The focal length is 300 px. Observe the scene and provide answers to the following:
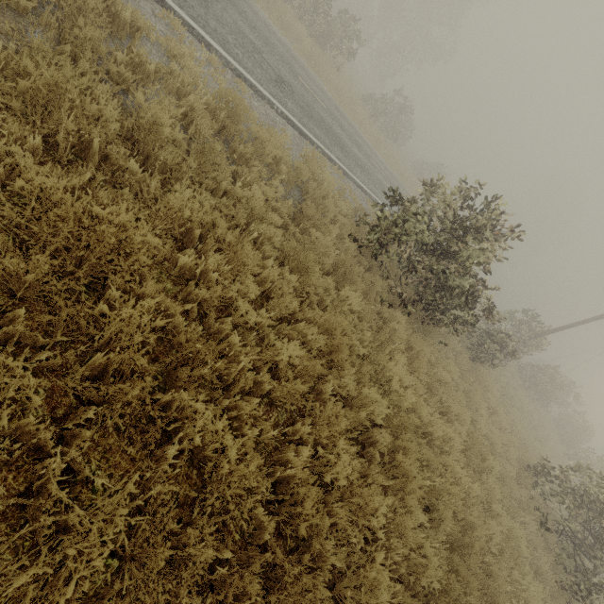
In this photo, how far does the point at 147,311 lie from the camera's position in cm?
290

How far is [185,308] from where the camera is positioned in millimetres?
3170

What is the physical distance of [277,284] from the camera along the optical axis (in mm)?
4707

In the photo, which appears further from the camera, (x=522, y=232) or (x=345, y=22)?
(x=345, y=22)

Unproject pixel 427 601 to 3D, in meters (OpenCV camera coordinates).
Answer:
(1.80, 4.27, 4.31)

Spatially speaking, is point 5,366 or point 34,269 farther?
point 34,269

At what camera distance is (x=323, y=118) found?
451 inches

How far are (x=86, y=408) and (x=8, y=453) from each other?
46cm

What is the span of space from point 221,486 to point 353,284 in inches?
202

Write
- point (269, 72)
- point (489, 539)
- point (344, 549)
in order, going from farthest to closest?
point (269, 72), point (489, 539), point (344, 549)

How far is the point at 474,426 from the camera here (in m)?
9.45

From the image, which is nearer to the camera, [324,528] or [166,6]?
[324,528]

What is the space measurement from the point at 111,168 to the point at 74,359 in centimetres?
226

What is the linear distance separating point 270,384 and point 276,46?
40.6 ft

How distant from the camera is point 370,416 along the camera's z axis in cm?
485

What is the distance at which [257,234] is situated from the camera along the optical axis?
4.86 meters

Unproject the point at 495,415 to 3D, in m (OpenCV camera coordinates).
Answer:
(7.22, 4.23, 11.24)

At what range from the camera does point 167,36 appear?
213 inches

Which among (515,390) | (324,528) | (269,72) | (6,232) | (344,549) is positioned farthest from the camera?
(515,390)

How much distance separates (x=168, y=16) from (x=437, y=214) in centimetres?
804

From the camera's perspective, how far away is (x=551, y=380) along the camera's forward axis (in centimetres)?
2375

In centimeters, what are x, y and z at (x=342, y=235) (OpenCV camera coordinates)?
(100, -166, 755)

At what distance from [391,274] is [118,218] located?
7.54 m
